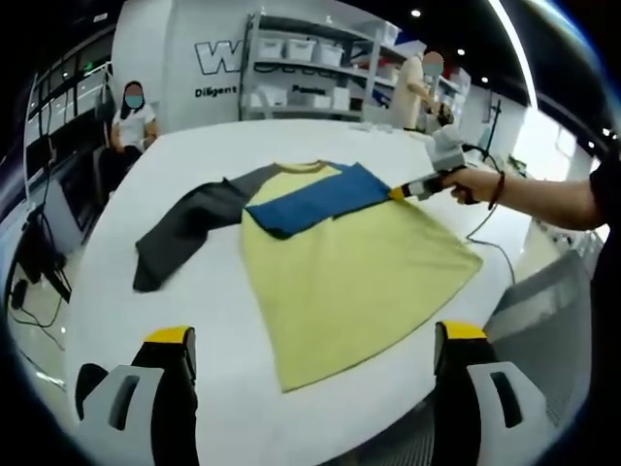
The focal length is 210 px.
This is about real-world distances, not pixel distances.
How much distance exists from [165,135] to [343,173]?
903mm

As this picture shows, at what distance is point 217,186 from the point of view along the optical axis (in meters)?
0.352

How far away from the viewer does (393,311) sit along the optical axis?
0.206 metres

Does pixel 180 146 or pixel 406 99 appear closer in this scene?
pixel 180 146

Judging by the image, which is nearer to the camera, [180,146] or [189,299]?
[189,299]

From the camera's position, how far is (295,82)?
221.9cm

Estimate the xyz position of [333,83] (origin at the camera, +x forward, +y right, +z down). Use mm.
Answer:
(2453, 266, -2203)

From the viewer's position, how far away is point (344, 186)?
408 millimetres

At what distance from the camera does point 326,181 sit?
417 millimetres

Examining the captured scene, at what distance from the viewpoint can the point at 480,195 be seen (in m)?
0.264

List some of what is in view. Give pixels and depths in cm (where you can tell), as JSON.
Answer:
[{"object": "yellow shirt", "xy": [354, 277], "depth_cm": 24.0}, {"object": "blue sleeve", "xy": [320, 199], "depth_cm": 35.7}, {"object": "white table", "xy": [146, 330]}]

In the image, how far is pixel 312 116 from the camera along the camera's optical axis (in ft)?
8.332

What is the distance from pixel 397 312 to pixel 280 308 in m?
0.127

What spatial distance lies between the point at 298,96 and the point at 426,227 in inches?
109.62

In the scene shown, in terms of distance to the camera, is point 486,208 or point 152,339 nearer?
point 152,339

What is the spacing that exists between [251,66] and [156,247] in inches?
79.44

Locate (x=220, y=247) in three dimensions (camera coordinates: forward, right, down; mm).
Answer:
(250, -124, 19)

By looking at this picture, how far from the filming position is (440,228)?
34.7cm
